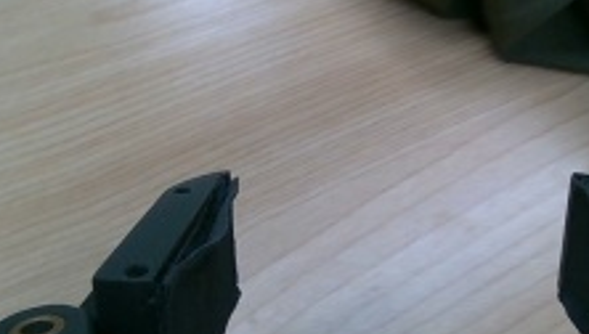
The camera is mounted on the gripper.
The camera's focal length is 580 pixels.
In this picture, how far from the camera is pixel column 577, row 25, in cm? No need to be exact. 18 cm
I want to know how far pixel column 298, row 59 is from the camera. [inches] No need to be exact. 7 in
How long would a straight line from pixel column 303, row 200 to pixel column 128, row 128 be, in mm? 57 mm
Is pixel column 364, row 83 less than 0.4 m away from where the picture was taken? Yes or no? Yes
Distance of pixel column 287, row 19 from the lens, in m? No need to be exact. 0.19 m
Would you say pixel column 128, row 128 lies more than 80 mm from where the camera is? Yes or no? Yes
